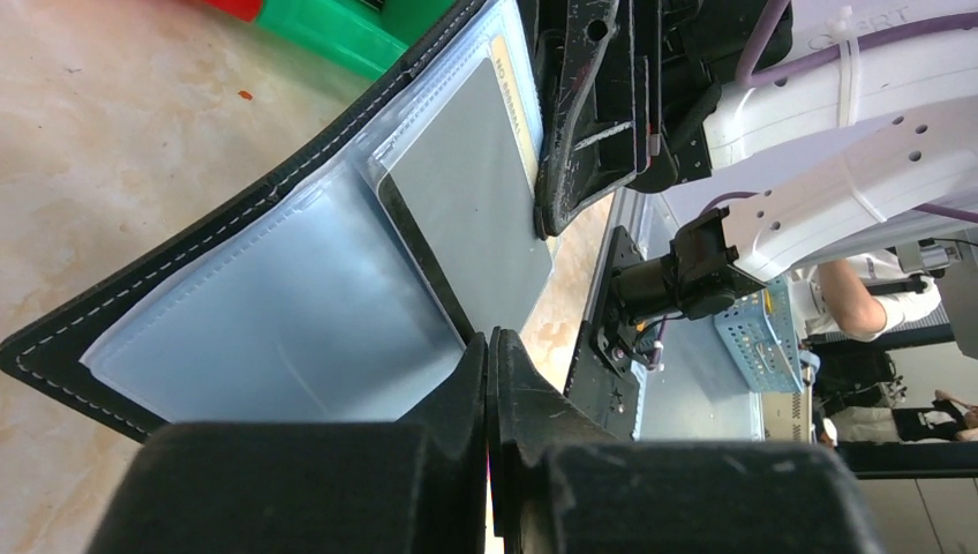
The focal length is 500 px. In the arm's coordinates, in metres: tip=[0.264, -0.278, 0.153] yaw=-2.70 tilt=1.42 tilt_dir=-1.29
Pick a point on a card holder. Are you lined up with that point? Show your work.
Card holder: at (45, 346)
Spot straight below the gripper: (275, 409)
Error right in the image ≈ -0.097 m
Error up in the image ≈ -0.025 m (measured parallel to the ground, though from here the point appears above the landing spot)
Image right, in the arm's axes = (cos(yaw), sin(yaw)) = (cos(-2.70), sin(-2.70)) = (-0.904, -0.427)
Image up, in the arm's axes = (-sin(yaw), cos(yaw)) = (0.427, -0.904)
Move = error right × image right + error up × image up = -0.097 × (-0.904, -0.427) + (-0.025) × (0.427, -0.904) = (0.077, 0.064) m
Target = tip + move = (0.264, -0.278) + (0.077, 0.064) = (0.341, -0.214) m
Length of the move = √(0.077² + 0.064²) = 0.100 m
Lined up (within 0.02 m)? 0.100 ≥ 0.02, so no
